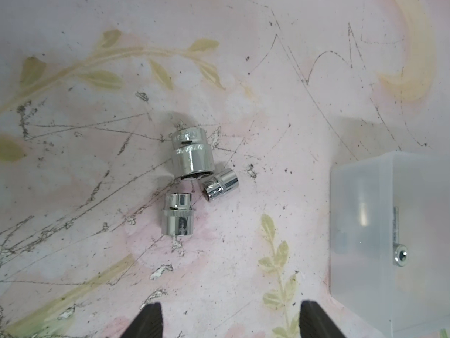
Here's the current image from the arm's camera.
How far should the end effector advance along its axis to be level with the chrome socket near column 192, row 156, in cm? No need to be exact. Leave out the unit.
10
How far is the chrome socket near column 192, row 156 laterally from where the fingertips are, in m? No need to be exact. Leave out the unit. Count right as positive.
-0.03
